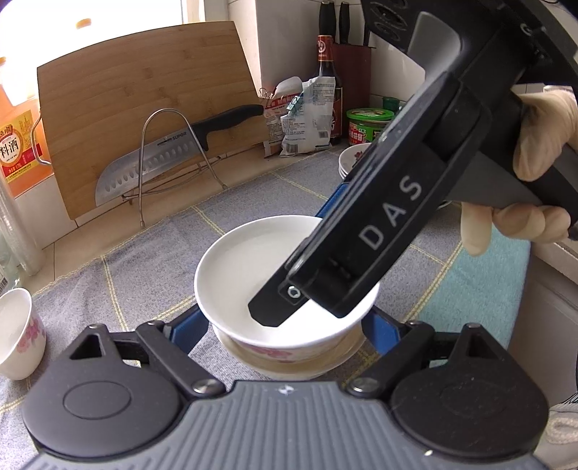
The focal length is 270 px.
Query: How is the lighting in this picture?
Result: Bright, with a glare at the upper left.
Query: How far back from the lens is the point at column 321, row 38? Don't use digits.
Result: Forty-two centimetres
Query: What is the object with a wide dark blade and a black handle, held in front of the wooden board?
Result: It is a large kitchen knife, like a cleaver or chef's knife.
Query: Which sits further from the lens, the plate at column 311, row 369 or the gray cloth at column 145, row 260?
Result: The gray cloth
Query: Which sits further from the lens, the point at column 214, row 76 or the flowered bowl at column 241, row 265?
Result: The point at column 214, row 76
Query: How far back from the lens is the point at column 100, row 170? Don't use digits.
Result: Twenty-nine centimetres
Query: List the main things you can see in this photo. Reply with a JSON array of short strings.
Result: ["black gripper or robot arm", "white bowl", "white cup", "wooden cutting board", "knife", "metal wire rack", "grey checked cloth", "dark bottle", "green can", "foil packet", "gloved hand"]
